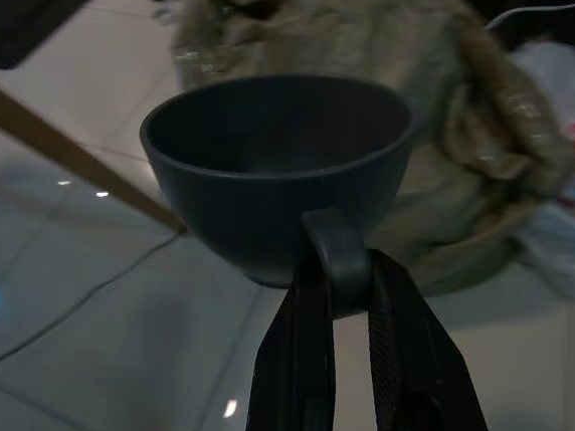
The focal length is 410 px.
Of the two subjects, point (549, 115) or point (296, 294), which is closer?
point (296, 294)

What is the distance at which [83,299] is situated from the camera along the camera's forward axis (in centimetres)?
89.5

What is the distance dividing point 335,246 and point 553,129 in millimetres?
511

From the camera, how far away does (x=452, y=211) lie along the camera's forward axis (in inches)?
19.39

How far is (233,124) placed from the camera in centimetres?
17.5

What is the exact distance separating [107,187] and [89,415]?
44.3 centimetres

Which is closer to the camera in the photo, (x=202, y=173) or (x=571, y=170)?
(x=202, y=173)

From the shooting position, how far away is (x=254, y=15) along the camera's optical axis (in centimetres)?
58.1

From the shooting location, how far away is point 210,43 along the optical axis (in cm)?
58.7

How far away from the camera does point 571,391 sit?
24.73 inches

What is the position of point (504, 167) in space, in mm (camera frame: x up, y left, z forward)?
(58, -261, 479)

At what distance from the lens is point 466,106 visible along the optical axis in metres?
0.516

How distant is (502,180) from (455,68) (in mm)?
150

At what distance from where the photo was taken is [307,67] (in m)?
0.499

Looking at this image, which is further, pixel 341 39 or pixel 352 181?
pixel 341 39

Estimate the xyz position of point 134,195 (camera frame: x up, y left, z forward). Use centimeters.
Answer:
(4.0, 30.6, 81.9)

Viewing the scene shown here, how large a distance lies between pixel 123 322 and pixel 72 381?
144 millimetres
